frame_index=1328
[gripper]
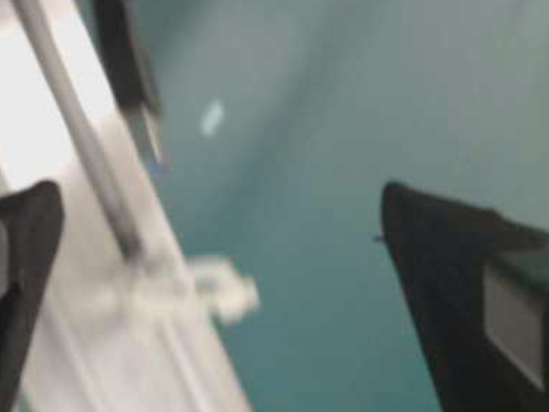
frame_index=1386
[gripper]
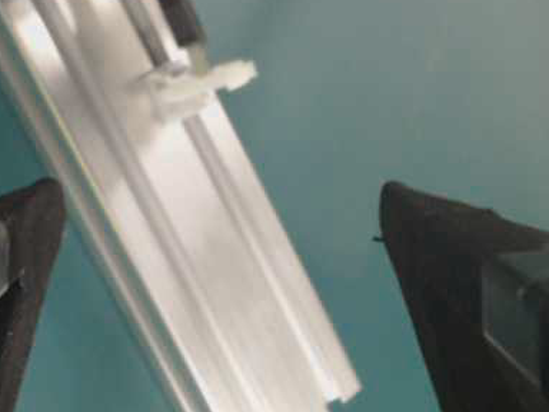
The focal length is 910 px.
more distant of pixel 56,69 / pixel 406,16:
Pixel 406,16.
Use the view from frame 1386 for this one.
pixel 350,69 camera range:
400 mm.
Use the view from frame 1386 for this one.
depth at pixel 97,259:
316 mm.
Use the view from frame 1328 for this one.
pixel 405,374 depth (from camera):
357 mm.
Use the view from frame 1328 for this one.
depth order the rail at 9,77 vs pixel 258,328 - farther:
Pixel 258,328.
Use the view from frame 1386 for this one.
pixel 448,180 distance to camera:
427 mm.
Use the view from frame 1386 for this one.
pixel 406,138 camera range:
415 mm.
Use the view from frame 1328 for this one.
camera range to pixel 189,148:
304 mm.
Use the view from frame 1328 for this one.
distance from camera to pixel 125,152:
255 mm.
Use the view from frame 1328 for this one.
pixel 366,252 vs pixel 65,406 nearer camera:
Pixel 65,406.
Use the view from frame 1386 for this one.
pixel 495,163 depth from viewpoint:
447 mm.
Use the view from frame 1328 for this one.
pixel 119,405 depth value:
249 mm.
